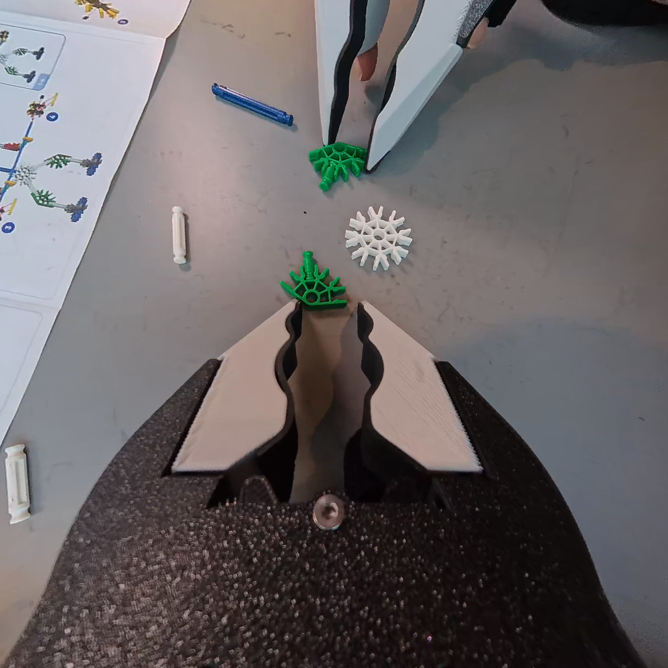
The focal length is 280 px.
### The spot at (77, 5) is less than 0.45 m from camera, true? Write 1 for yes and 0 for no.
1

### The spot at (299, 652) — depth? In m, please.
around 0.038 m

